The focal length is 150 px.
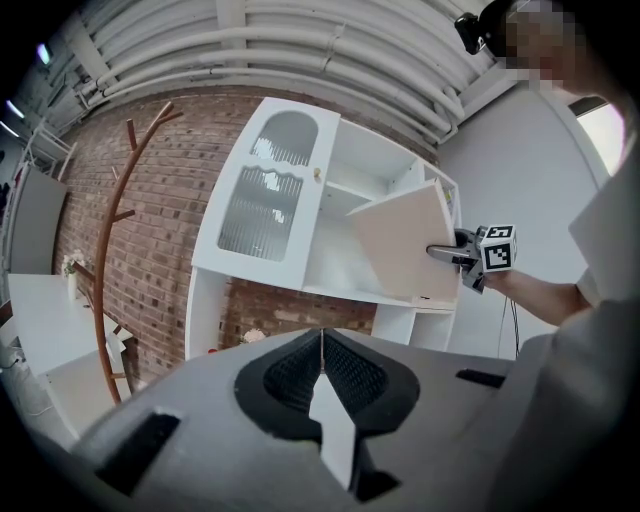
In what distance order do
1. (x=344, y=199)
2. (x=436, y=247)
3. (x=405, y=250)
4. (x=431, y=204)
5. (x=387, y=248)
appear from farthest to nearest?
(x=344, y=199) → (x=387, y=248) → (x=405, y=250) → (x=436, y=247) → (x=431, y=204)

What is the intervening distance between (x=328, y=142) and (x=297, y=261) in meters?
0.394

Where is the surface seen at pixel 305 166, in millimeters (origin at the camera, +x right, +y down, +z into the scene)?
(-38, -256, 403)

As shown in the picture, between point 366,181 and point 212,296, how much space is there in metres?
0.860

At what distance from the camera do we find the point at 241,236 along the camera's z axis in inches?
14.25

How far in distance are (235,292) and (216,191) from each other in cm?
46.1

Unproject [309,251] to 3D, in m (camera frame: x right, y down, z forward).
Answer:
(-0.024, -0.007, 0.387)

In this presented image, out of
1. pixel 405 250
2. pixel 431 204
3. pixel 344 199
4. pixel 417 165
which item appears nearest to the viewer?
pixel 431 204

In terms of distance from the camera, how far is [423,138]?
103.6cm

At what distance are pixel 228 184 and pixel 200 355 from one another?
543 millimetres

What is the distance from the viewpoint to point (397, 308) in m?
0.542

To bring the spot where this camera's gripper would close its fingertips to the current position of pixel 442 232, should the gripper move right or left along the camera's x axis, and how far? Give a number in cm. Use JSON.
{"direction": "right", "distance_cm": 25.9}

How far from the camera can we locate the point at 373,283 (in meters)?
0.690

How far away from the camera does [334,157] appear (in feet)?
2.203

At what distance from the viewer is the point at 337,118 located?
1.451 feet

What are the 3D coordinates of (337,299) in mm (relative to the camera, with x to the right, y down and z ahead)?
(94, 227, 730)

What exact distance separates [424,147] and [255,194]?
4.963ft

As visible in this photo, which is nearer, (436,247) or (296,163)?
(436,247)

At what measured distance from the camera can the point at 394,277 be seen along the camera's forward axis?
43.8 cm

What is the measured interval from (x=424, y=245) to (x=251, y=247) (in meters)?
0.422

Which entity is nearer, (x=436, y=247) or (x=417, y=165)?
(x=436, y=247)

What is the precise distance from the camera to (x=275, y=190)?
1.264ft

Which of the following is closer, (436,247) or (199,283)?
(436,247)

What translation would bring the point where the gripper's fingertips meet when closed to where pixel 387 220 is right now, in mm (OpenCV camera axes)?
(157, -134, 228)

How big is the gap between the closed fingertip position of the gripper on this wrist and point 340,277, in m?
0.557

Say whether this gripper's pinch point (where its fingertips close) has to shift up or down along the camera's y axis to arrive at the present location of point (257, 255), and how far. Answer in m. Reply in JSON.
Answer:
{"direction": "up", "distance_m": 0.050}

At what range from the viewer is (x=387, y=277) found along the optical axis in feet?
1.502
